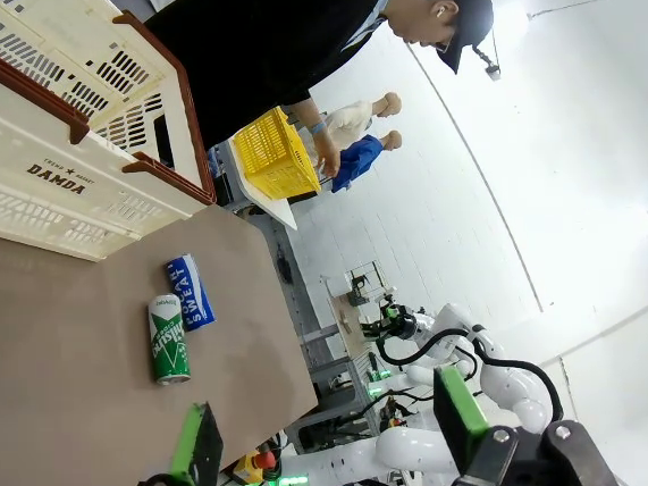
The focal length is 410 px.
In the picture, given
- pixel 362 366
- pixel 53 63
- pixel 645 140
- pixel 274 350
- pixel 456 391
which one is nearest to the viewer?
pixel 456 391

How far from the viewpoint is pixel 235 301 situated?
3.255ft

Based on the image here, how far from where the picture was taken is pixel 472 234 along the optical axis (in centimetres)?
373.3

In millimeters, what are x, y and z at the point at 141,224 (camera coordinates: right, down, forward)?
(-225, -25, 473)

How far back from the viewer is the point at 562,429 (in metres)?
0.09

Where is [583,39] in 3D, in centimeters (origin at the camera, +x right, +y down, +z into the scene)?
(285.9, -224.0, 347.9)

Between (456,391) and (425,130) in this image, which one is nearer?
(456,391)

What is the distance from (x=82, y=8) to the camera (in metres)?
0.39

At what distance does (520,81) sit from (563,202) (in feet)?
4.33

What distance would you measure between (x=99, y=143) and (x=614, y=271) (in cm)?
422.3

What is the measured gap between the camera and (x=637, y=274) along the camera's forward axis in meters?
3.19

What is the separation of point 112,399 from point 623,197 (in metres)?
4.37

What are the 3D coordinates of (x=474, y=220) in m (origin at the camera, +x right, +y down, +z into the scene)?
(1.436, -0.217, 3.739)

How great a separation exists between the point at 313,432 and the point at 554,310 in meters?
2.46

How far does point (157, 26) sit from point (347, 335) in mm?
2021

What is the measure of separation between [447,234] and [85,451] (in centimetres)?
373.5

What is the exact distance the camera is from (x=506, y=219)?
11.964 ft

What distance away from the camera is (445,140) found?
3898 mm

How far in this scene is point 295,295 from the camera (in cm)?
387.9

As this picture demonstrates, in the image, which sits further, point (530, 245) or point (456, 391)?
point (530, 245)

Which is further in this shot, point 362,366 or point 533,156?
point 533,156

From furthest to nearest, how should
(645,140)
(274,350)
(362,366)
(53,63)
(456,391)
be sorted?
(645,140) → (362,366) → (274,350) → (53,63) → (456,391)

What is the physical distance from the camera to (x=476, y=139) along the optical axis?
12.495 feet
